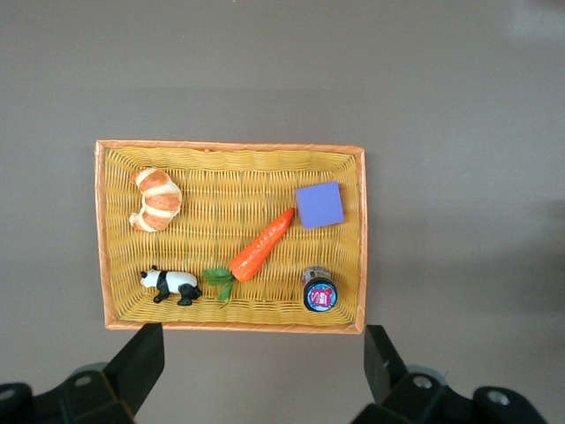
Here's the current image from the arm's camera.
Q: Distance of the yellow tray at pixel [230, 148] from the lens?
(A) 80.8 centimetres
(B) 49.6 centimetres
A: B
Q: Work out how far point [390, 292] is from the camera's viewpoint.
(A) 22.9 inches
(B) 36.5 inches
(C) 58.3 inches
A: A
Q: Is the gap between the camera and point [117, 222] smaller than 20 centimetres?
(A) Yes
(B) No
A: B
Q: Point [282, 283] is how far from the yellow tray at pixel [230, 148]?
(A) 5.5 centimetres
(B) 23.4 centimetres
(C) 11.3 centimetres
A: B
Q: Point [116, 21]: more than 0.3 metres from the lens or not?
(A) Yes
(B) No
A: A
